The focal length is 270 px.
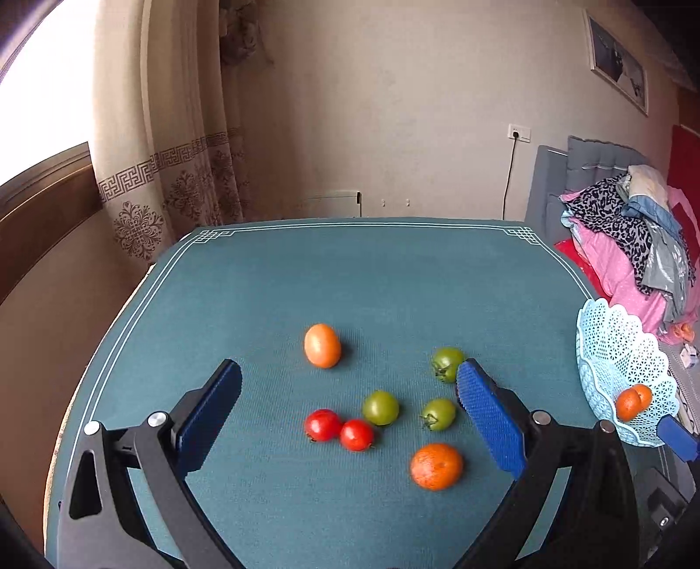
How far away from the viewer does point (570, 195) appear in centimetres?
112.3

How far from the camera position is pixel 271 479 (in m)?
0.170

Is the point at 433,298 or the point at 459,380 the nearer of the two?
the point at 459,380

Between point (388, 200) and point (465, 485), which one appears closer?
point (465, 485)

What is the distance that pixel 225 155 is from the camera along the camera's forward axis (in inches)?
34.50

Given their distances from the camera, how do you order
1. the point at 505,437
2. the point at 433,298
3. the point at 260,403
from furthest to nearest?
the point at 433,298, the point at 260,403, the point at 505,437

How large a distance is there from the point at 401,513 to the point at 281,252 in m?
0.385

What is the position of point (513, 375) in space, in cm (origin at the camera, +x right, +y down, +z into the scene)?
(17.8, 9.5, 23.8)

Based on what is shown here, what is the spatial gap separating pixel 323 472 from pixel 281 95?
1.418 metres

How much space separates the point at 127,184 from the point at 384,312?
0.576 metres

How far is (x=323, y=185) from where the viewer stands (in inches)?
53.61

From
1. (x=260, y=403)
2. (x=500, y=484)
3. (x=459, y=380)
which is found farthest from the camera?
(x=260, y=403)

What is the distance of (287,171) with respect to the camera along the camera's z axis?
51.04 inches

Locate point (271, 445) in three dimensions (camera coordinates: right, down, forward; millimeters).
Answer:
(-65, 134, 194)

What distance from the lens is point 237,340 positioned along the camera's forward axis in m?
0.282

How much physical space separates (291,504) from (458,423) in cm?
15.9

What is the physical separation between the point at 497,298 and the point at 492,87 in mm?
1424

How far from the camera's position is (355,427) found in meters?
0.190

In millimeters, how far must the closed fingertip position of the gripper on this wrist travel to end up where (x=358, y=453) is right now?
119

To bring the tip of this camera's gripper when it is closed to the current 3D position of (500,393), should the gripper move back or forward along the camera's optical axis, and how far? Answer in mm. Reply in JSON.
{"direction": "back", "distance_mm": 51}

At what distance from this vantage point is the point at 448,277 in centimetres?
37.0

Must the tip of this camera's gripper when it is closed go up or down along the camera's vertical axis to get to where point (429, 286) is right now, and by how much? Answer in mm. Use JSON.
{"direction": "up", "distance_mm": 36}

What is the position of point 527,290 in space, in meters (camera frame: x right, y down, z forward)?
(0.272, 0.004, 0.342)

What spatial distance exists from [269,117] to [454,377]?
136.7 cm

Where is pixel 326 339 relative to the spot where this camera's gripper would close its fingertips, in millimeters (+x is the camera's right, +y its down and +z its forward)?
(-20, 14, 119)

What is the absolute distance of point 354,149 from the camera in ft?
4.099

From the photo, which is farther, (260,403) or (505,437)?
(260,403)
